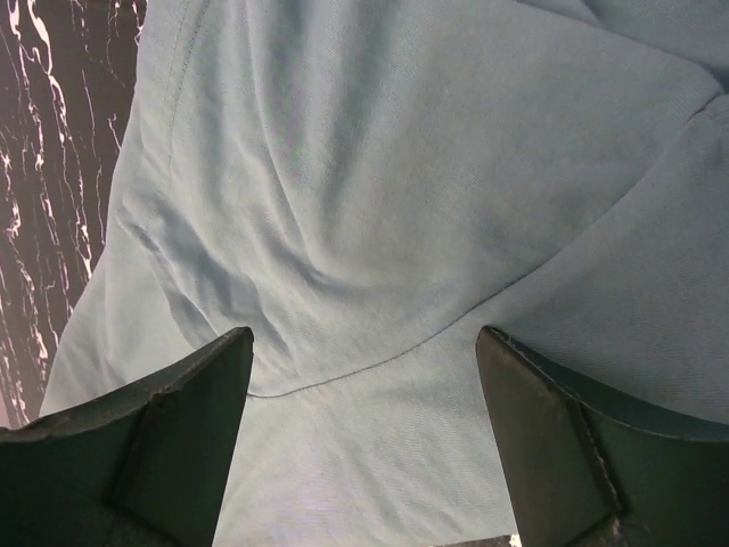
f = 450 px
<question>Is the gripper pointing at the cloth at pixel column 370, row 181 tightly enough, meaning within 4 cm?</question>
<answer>yes</answer>
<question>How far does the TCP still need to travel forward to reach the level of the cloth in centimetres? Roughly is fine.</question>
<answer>approximately 5 cm</answer>
